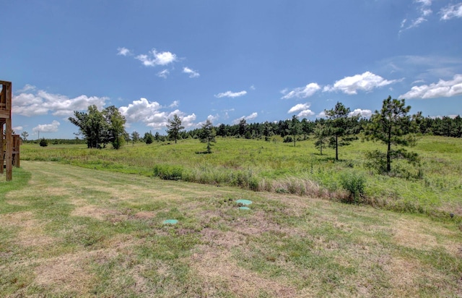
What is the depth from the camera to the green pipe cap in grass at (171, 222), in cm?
538.7
